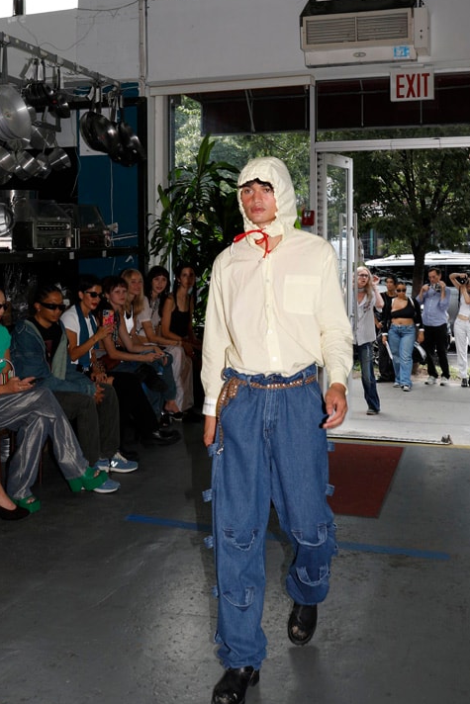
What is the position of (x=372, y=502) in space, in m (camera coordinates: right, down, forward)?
(0.73, 0.79, 4.68)

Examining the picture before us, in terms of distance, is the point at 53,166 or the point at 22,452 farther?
the point at 53,166

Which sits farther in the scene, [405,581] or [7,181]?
[7,181]

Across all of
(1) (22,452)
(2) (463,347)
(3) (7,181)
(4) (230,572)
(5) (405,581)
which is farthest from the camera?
(2) (463,347)

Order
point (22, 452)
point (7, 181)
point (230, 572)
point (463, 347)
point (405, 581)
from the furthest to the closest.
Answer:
point (463, 347)
point (7, 181)
point (22, 452)
point (405, 581)
point (230, 572)

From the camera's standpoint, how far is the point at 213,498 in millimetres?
2666

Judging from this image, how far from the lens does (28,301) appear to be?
6.32m

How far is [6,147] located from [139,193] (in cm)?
156

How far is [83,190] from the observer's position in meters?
7.19

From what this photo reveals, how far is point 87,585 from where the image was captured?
3.54 m

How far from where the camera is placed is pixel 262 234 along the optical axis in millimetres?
2753

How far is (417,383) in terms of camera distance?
860 centimetres

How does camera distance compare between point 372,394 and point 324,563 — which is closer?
point 324,563

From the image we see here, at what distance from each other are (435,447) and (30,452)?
9.58 ft

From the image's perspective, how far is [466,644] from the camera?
3.11 metres

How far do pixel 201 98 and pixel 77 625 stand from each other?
16.1 ft

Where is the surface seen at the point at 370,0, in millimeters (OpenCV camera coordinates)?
(986, -2547, 6011)

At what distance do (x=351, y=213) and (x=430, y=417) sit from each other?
1.83 metres

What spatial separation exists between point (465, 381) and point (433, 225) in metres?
1.88

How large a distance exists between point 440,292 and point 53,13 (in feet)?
14.8

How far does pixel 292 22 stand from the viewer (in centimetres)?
637

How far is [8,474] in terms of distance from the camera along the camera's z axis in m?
4.40

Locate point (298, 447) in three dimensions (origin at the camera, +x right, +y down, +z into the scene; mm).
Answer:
(191, 285, 2641)
